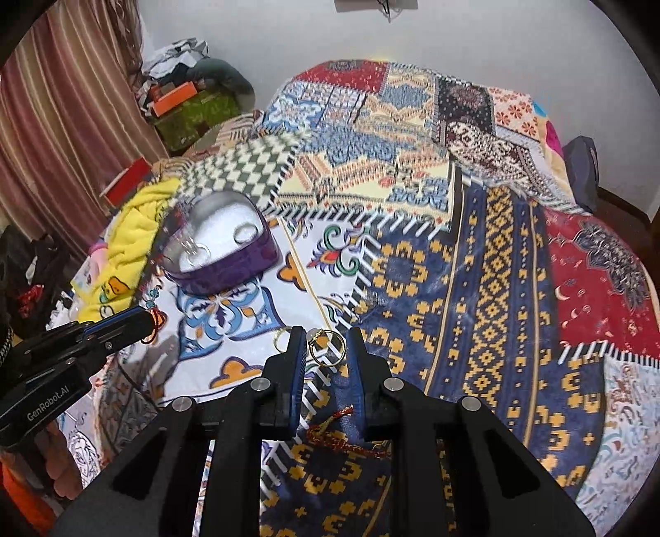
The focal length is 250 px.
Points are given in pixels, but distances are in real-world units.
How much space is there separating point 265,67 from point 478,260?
66.54 inches

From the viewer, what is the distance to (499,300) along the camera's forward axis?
0.15m

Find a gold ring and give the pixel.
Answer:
(326,351)

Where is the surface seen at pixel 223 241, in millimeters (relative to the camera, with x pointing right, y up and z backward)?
(-84, 27, -205)

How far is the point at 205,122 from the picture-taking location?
1.04m

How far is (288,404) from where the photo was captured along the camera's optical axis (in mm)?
71

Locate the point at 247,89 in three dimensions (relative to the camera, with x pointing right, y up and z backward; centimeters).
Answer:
(-49.5, 122.1, -132.6)

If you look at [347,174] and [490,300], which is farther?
[347,174]

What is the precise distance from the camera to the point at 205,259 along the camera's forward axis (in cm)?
19.8

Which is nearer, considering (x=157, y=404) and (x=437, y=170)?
(x=157, y=404)

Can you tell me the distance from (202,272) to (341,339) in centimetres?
11.3

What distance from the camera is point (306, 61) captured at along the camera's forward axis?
109.1 cm

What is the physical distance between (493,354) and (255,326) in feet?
0.54

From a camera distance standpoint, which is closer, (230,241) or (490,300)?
(490,300)

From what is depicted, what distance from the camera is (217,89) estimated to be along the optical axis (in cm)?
121.3

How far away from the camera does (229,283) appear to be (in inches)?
7.76

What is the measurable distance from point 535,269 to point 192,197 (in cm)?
36.8

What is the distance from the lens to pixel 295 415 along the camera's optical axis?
0.07 metres
